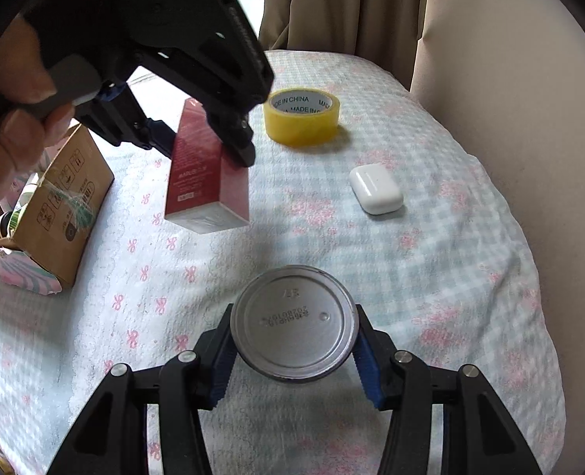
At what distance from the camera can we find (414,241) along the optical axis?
7.58 inches

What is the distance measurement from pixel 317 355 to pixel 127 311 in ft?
0.558

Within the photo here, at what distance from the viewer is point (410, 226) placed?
20.0 cm

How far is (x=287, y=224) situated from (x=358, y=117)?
0.697 feet

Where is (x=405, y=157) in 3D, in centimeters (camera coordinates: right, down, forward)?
(13.5, -9.7, 25.4)

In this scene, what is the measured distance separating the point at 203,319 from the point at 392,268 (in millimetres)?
151

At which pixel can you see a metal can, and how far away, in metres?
(292, 326), 0.088 metres

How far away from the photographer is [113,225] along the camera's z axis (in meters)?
0.211

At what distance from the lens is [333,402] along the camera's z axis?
122mm

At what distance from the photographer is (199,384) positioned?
6.3 centimetres

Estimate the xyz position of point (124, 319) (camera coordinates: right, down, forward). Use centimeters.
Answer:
(-14.0, 6.6, 15.6)

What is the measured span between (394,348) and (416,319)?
0.092 metres

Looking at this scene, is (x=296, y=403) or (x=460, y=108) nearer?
(x=296, y=403)

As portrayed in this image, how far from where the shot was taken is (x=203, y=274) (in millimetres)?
183

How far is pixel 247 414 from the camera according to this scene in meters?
0.120

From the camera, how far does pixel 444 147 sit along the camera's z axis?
0.282 meters

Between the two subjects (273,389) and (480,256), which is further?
(480,256)

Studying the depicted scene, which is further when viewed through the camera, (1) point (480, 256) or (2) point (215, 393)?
(1) point (480, 256)
